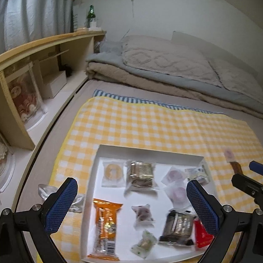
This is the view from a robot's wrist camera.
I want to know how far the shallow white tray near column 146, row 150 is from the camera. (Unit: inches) 14.1 in
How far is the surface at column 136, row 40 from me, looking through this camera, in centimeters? 93.3 cm
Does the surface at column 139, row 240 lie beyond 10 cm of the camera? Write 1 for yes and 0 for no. 1
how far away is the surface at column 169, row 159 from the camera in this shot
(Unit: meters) 0.356 m
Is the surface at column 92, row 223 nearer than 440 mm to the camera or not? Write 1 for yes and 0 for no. 1
